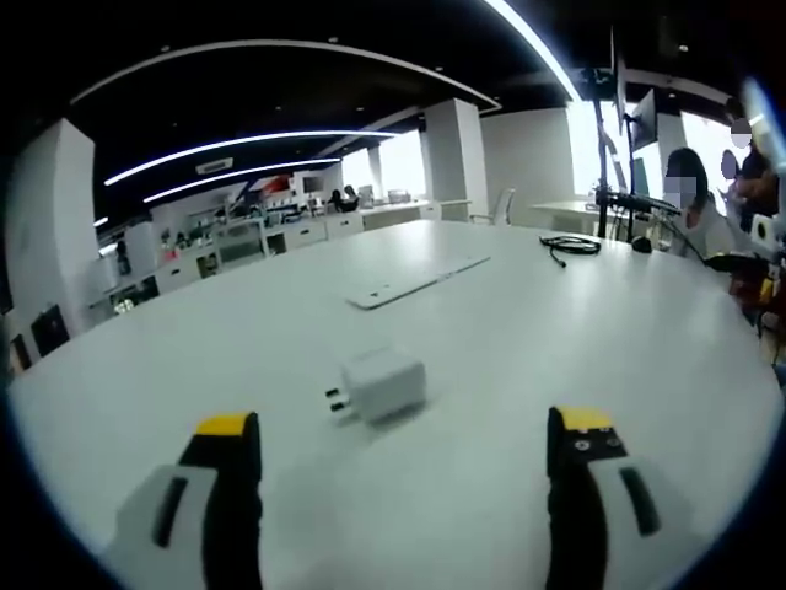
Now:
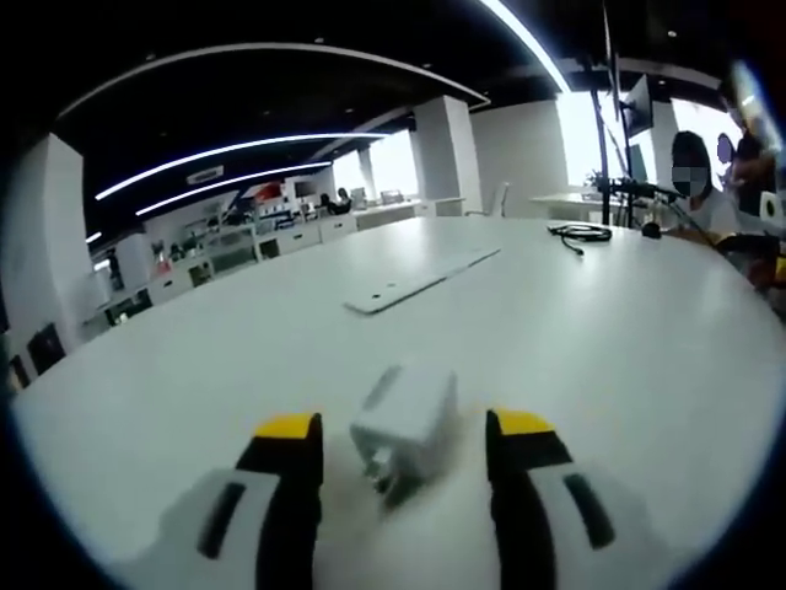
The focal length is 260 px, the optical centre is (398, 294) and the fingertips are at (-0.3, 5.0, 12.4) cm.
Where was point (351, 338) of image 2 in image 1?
[351, 328]
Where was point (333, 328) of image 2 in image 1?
[331, 322]
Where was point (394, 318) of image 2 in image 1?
[388, 313]
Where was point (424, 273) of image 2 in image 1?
[419, 275]
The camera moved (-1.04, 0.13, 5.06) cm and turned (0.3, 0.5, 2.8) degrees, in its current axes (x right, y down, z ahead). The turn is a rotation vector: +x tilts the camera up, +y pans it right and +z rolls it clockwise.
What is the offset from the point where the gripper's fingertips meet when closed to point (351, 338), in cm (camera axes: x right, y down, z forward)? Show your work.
In image 1: (351, 328)
Lens distortion: small
With the camera's turn undone = (351, 328) rotated by (-0.3, -0.5, -2.8) degrees = (350, 332)
Shift in y = 332 − 338 = -6 px, too small to triangulate
Depth by eye ≈ 23.1 cm
Right of the camera ≈ -4.3 cm
Down from the camera ≈ 4.0 cm
Offset = (right, down, depth) − fingertips = (-4.3, 4.0, 23.1) − (-0.3, 5.0, 12.4) = (-4.0, -1.0, 10.7) cm
Between the fingers? no
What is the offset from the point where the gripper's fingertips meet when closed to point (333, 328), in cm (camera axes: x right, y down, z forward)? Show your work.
In image 1: (331, 322)
Lens distortion: small
With the camera's turn undone = (331, 322) rotated by (-0.3, -0.5, -2.8) degrees = (330, 327)
Shift in x = 330 − 333 = -3 px, too small to triangulate
Depth by eye ≈ 25.5 cm
Right of the camera ≈ -6.6 cm
Down from the camera ≈ 3.4 cm
Offset = (right, down, depth) − fingertips = (-6.6, 3.4, 25.5) − (-0.3, 5.0, 12.4) = (-6.3, -1.6, 13.1) cm
Between the fingers? no
